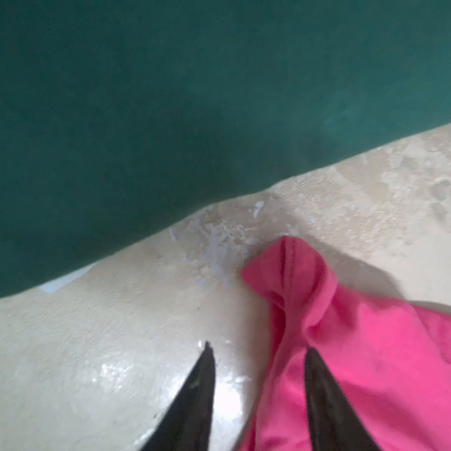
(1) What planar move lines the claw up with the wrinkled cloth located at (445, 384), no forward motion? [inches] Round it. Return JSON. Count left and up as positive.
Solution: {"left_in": -4, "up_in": -3}
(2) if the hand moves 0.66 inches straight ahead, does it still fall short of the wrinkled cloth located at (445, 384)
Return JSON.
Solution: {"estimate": true}
